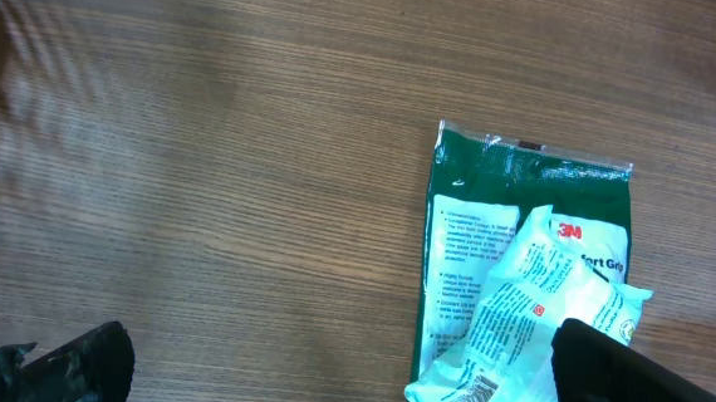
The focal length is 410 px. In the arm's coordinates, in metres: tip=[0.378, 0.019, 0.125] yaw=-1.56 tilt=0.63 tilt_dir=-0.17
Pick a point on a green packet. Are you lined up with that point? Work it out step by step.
Green packet: at (501, 175)
Going straight down, the gripper lands at: (311, 299)
Gap right in the picture ≈ 0.115 m
Gap up in the picture ≈ 0.075 m
Picture right, in the arm's axes = (cos(yaw), sin(yaw)) = (cos(-1.56), sin(-1.56)) = (0.011, -1.000)
Picture up, in the arm's axes = (-sin(yaw), cos(yaw)) = (1.000, 0.011)
Move = gap right × picture right + gap up × picture up = 0.115 × (0.011, -1.000) + 0.075 × (1.000, 0.011) = (0.076, -0.114) m
Goal = tip + move = (0.378, 0.019) + (0.076, -0.114) = (0.454, -0.095) m
Distance to move = √(0.076² + (-0.114)²) = 0.137 m
Lined up (within 0.02 m)? 0.137 ≥ 0.02, so no
